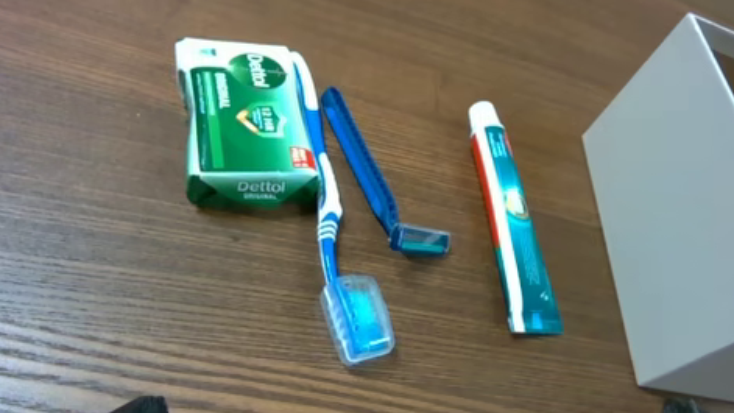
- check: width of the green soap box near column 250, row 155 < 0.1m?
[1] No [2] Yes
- 2
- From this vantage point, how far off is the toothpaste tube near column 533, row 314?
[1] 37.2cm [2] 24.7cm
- 2
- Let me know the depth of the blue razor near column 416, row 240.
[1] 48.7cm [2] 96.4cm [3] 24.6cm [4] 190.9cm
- 3
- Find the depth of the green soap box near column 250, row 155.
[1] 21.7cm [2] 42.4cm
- 1
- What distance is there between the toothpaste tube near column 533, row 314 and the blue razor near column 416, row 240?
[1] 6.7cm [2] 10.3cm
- 1
